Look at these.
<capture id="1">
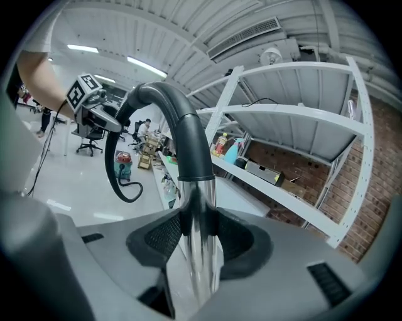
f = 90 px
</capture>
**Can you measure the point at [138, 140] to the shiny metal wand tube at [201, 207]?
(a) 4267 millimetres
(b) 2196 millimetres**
(a) 4267 millimetres

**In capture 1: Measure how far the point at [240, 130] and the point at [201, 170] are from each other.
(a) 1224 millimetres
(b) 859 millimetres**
(a) 1224 millimetres

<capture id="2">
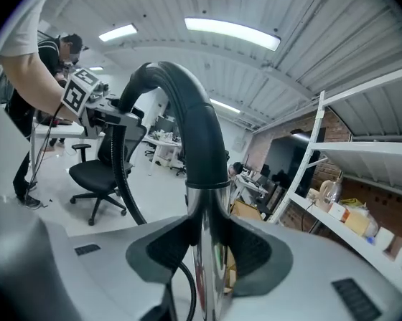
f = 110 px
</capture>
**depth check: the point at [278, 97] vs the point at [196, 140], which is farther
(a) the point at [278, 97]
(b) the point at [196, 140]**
(a) the point at [278, 97]

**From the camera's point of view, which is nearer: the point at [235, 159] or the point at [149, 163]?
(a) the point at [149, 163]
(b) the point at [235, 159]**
(a) the point at [149, 163]

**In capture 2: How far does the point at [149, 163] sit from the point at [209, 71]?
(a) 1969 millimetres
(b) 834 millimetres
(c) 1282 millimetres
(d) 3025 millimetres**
(d) 3025 millimetres

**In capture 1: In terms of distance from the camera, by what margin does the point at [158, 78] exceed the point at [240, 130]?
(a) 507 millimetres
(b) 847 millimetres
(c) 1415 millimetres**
(c) 1415 millimetres

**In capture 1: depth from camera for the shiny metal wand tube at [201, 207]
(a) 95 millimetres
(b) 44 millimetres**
(a) 95 millimetres

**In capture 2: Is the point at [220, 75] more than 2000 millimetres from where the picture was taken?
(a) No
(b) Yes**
(b) Yes

